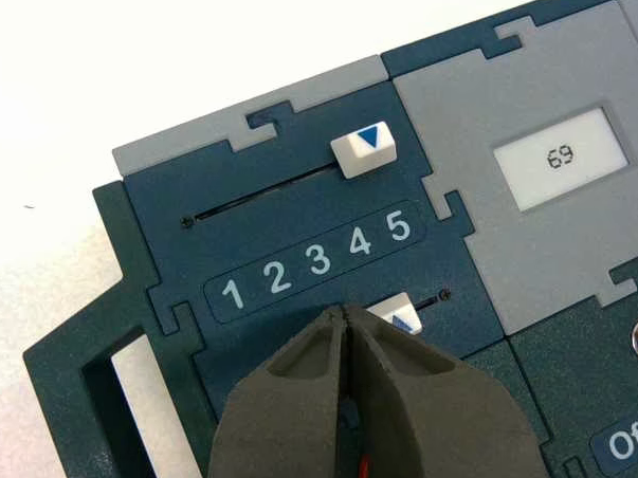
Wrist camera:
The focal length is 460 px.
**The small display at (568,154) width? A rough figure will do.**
~1 inch.

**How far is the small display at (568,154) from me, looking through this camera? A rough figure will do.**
~7 inches.

